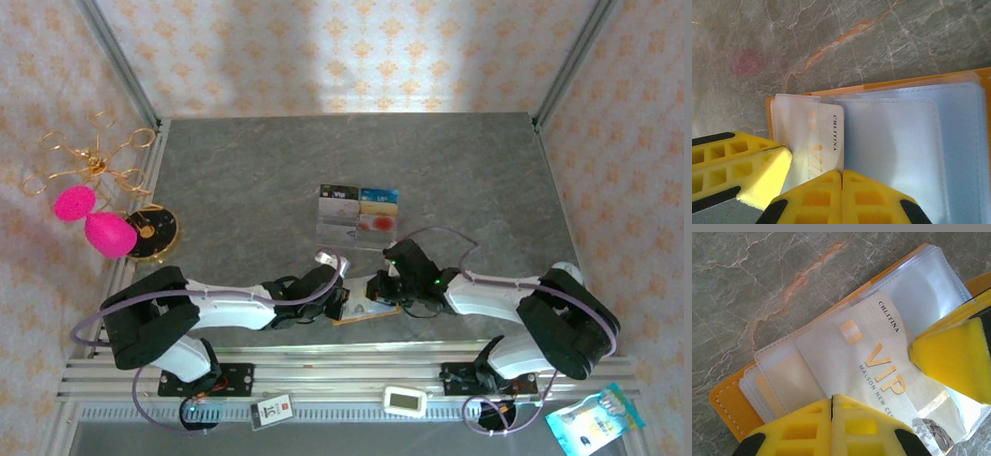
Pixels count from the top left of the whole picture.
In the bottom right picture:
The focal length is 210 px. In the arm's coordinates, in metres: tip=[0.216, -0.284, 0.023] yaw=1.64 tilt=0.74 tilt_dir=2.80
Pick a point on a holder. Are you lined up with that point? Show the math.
Holder: pixel (930, 293)
Where the gripper would land if lowered vertically: (827, 403)
Offset right in the picture ≈ 0.066 m
Offset up in the picture ≈ 0.064 m
Picture right, in the arm's axes = (cos(yaw), sin(yaw)) = (cos(1.64), sin(1.64)) = (-0.069, 0.998)
Picture up, in the arm's axes = (-sin(yaw), cos(yaw)) = (-0.998, -0.069)
Move = offset right × picture right + offset up × picture up = 0.066 × (-0.069, 0.998) + 0.064 × (-0.998, -0.069) = (-0.068, 0.061) m
New position = tip + move = (0.216, -0.284) + (-0.068, 0.061) = (0.148, -0.223) m
Distance to move = √((-0.068)² + 0.061²) = 0.091 m
Lined up (within 0.02 m)? 0.091 ≥ 0.02, so no
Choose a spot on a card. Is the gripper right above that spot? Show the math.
Card: pixel (877, 356)
Where the gripper would land if lowered vertically: (827, 403)
Offset right in the picture ≈ 0.023 m
Offset up in the picture ≈ 0.022 m
Picture right, in the arm's axes = (cos(yaw), sin(yaw)) = (cos(1.64), sin(1.64)) = (-0.069, 0.998)
Picture up, in the arm's axes = (-sin(yaw), cos(yaw)) = (-0.998, -0.069)
Move = offset right × picture right + offset up × picture up = 0.023 × (-0.069, 0.998) + 0.022 × (-0.998, -0.069) = (-0.024, 0.021) m
New position = tip + move = (0.216, -0.284) + (-0.024, 0.021) = (0.192, -0.263) m
Distance to move = √((-0.024)² + 0.021²) = 0.032 m
Lined up (within 0.02 m)? 0.032 ≥ 0.02, so no
